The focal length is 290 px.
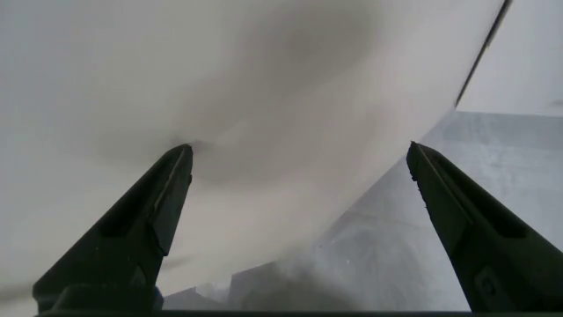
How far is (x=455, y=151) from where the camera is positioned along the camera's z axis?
601 millimetres

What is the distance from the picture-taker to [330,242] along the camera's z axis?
2.168 feet

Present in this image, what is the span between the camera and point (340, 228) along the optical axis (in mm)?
661

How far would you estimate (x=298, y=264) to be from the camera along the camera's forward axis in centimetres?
68.2
